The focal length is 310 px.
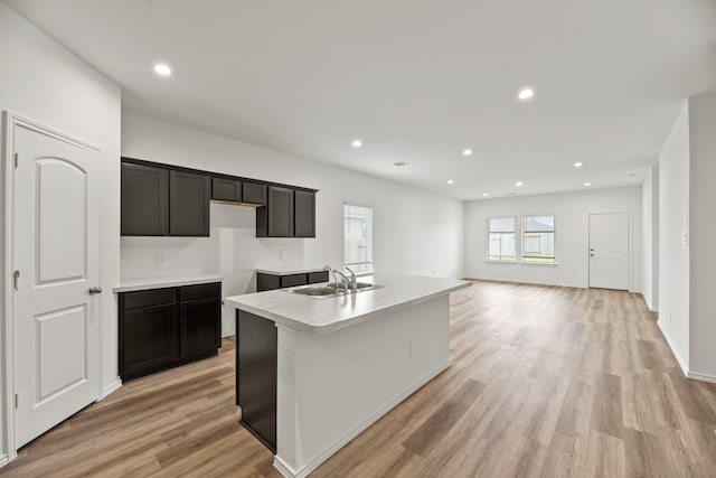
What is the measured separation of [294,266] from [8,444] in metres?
3.31

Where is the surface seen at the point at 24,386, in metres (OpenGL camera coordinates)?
(-2.15, -0.95, -2.02)

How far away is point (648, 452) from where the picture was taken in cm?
199

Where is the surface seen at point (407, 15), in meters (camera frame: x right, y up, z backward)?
(0.31, 1.39, -1.94)

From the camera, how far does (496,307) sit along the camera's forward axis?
616cm

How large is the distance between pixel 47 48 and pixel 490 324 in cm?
571

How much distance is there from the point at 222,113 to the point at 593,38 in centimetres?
335

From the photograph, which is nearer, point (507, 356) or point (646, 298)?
point (507, 356)

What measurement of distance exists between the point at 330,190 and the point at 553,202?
6987 mm

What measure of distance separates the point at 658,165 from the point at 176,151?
7.62m

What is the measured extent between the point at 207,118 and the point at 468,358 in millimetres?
3999

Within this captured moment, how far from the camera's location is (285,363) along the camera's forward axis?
6.00 ft

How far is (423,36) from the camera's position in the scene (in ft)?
7.02

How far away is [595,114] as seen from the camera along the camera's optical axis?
346 centimetres

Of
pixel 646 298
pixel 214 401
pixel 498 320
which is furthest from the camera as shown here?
pixel 646 298

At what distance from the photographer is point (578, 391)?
2.78 metres

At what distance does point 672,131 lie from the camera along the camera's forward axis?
381 cm

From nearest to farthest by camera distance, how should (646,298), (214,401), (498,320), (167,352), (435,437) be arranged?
(435,437), (214,401), (167,352), (498,320), (646,298)

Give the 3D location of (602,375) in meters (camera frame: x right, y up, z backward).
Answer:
(2.42, -1.35, -3.10)

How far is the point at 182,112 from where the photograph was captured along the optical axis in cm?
339

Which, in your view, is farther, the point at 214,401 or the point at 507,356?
the point at 507,356

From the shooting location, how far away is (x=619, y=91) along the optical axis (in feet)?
9.58

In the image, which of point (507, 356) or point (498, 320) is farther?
point (498, 320)
